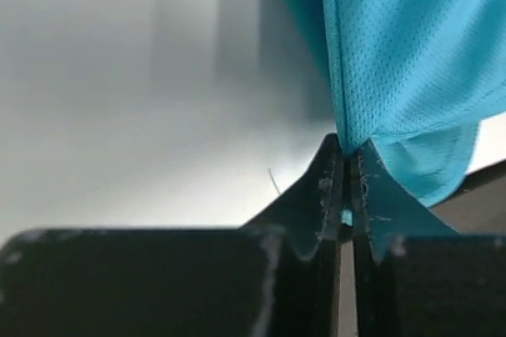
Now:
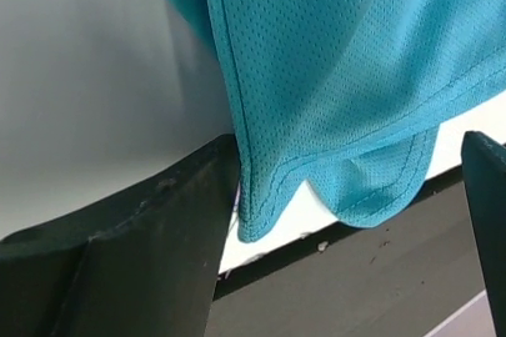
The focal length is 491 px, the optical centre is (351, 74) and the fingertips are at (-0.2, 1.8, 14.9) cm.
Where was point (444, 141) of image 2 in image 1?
[483, 136]
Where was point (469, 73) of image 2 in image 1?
out of view
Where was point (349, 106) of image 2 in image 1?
[423, 96]
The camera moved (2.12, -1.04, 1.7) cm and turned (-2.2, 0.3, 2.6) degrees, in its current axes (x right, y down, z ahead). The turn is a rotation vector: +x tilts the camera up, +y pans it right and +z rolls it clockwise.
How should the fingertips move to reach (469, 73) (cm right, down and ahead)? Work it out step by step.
In image 1: out of view, so can't triangulate
Depth ≈ 18.7 cm
Right of the camera = (x - centre x) × depth / focal length = (469 - 351) × 18.7 / 491 = 4.5 cm
Down from the camera = (y - centre y) × depth / focal length = (73 - 74) × 18.7 / 491 = 0.0 cm
From the fingertips = (right, down, depth) - fingertips = (4.5, 0.0, 18.7) - (-0.2, 1.8, 14.9) = (4.7, -1.8, 3.8) cm
If I closed now, would that point be between the fingertips? no
